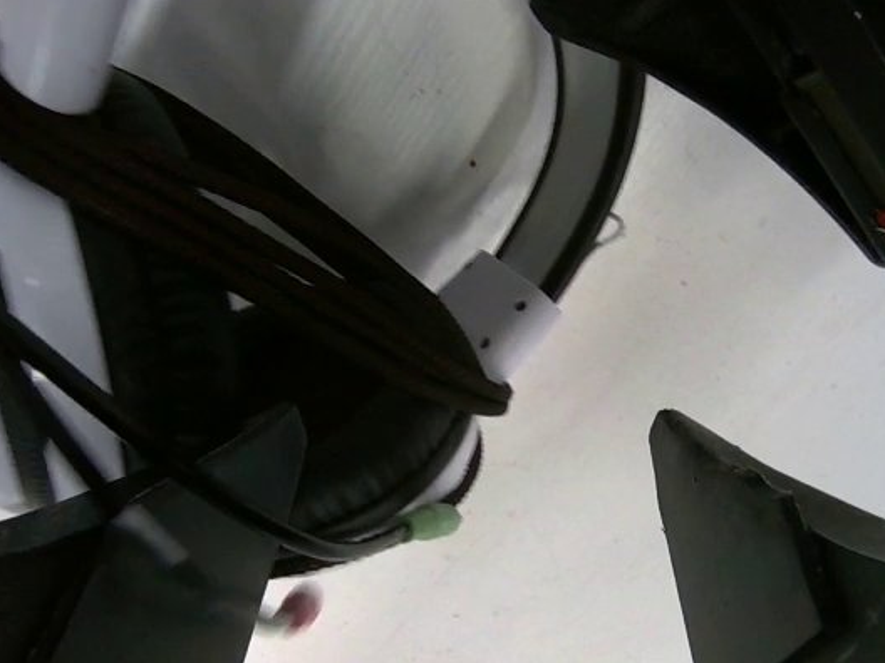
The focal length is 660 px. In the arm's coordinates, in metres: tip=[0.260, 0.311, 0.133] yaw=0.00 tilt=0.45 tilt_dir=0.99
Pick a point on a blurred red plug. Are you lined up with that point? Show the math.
Blurred red plug: at (297, 610)
Where the gripper would land: (451, 362)
Offset right in the picture ≈ -0.069 m
Offset up in the picture ≈ -0.192 m
Picture right, in the arm's axes = (cos(yaw), sin(yaw)) = (cos(0.00), sin(0.00)) = (1.000, 0.000)
Picture up, in the arm's axes = (-sin(yaw), cos(yaw)) = (0.000, 1.000)
Move = offset right × picture right + offset up × picture up = -0.069 × (1.000, 0.000) + (-0.192) × (0.000, 1.000) = (-0.069, -0.192) m
New position = tip + move = (0.260, 0.311) + (-0.069, -0.192) = (0.191, 0.119) m
Distance to move = √((-0.069)² + (-0.192)²) = 0.204 m
Lined up (within 0.02 m)? 0.204 ≥ 0.02, so no
